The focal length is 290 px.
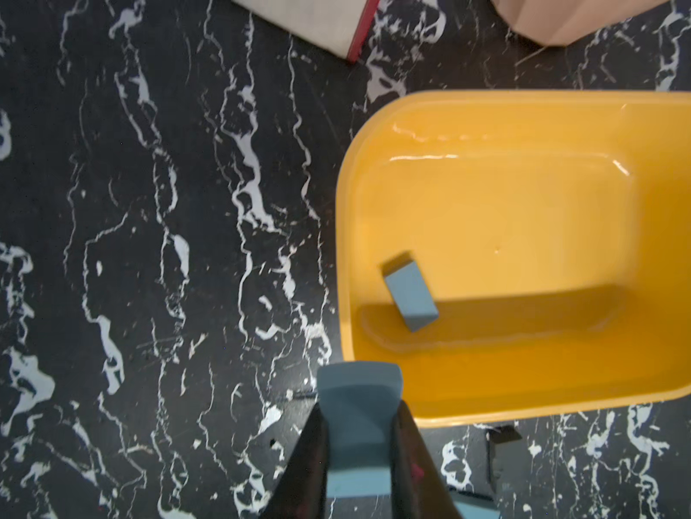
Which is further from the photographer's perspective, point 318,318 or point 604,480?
point 604,480

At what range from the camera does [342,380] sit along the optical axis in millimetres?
84

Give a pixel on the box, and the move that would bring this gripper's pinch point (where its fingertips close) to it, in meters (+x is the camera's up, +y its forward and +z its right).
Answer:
(410,292), offset (0.027, 0.106, 0.041)

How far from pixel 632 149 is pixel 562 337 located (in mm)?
137

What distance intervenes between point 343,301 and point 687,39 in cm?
32.0

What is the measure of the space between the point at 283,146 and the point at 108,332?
16.9 centimetres

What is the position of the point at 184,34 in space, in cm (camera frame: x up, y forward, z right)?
(13.4, 18.7, -10.2)

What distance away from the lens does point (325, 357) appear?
218 millimetres

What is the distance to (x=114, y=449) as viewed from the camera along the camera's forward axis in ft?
0.715

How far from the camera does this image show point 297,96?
19.5 centimetres

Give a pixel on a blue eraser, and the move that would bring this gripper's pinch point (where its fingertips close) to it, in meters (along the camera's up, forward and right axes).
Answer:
[358, 386], offset (0.015, -0.013, -0.001)

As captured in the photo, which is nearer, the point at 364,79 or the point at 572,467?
the point at 364,79

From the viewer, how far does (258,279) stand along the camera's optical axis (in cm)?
20.9

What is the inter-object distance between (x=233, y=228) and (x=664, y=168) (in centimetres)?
29.6

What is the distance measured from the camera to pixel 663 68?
0.205 metres

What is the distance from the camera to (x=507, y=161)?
20.2 centimetres

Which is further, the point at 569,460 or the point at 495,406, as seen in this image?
the point at 569,460

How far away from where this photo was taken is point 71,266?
0.660 ft

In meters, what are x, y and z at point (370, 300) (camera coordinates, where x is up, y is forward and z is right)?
(-0.028, 0.208, 0.019)
